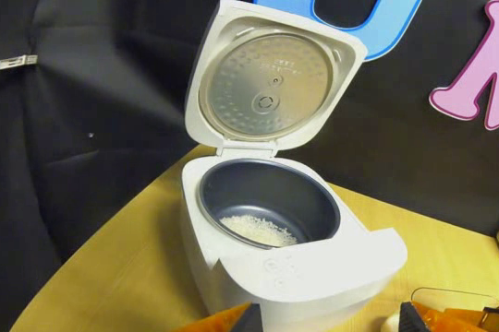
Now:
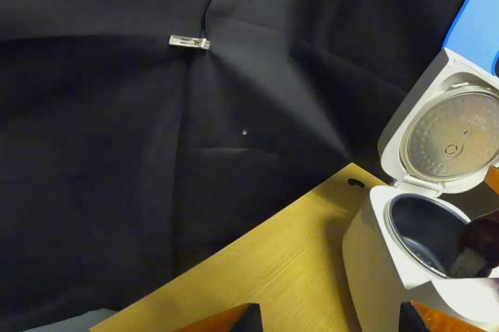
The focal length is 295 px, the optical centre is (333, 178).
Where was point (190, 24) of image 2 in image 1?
[17, 44]
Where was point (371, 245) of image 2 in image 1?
[188, 225]
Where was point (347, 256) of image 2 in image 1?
[184, 241]
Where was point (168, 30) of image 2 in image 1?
out of view
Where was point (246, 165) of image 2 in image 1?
[102, 168]
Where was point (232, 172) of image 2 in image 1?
[91, 178]
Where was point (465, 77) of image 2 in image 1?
[248, 22]
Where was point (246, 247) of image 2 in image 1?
[91, 252]
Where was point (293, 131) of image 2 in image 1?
[135, 122]
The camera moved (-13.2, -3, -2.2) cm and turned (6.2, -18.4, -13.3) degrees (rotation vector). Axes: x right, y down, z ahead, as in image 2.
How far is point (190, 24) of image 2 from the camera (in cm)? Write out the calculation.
Match in image 1: (17, 44)
Lens distortion: too large to triangulate
Depth by eye ≈ 47.8 cm
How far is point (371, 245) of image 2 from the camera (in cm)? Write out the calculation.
Match in image 1: (188, 225)
Lens distortion: too large to triangulate
Depth by eye ≈ 38.7 cm
